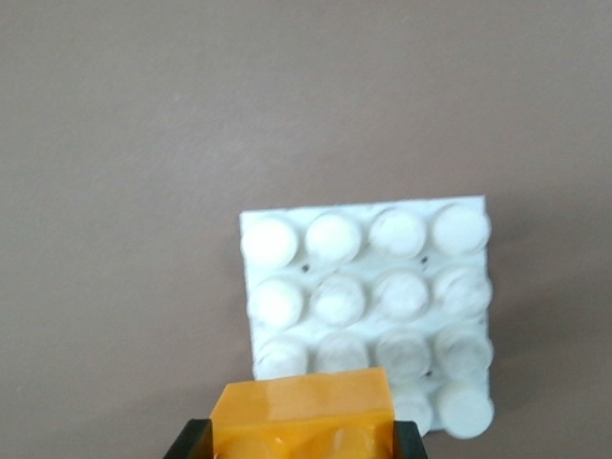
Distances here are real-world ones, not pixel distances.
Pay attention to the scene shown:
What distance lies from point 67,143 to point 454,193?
205 mm

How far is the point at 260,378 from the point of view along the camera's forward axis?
24.2 cm

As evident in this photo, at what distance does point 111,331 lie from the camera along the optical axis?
26.9 cm

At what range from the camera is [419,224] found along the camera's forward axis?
9.21 inches

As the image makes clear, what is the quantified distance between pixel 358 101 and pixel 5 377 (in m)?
0.248

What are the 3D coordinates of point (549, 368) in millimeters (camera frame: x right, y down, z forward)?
(136, 78, 257)

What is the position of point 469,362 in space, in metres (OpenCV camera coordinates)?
(0.083, 0.067, 0.236)

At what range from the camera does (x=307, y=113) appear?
0.254 meters

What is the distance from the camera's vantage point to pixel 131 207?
0.263 m

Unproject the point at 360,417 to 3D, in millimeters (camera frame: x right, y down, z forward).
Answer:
(17, 60, 151)

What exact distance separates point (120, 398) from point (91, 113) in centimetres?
15.6

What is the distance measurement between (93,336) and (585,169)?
28.1cm

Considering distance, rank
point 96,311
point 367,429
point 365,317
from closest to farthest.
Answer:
point 367,429, point 365,317, point 96,311

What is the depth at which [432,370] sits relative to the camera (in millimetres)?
247

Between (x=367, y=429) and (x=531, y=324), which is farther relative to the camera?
(x=531, y=324)

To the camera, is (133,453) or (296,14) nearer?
(296,14)

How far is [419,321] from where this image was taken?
9.67 inches

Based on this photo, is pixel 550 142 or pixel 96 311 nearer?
pixel 550 142

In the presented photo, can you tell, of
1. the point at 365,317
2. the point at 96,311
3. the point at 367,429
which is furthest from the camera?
the point at 96,311

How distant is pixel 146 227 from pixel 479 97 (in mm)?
188

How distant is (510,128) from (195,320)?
0.197m

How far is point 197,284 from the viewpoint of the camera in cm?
26.4

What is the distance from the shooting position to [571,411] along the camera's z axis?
0.849ft
